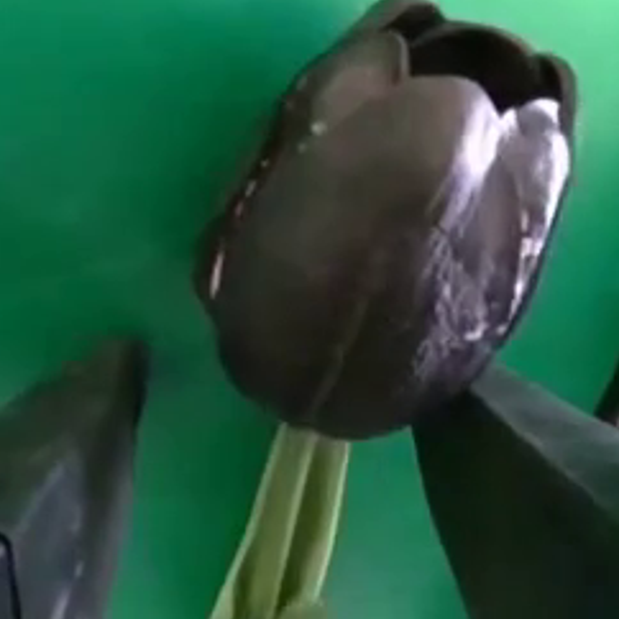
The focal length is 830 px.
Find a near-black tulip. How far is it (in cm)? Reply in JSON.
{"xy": [392, 241], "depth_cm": 6.8}
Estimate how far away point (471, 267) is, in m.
0.070
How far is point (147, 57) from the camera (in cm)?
8.6
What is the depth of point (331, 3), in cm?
8.9
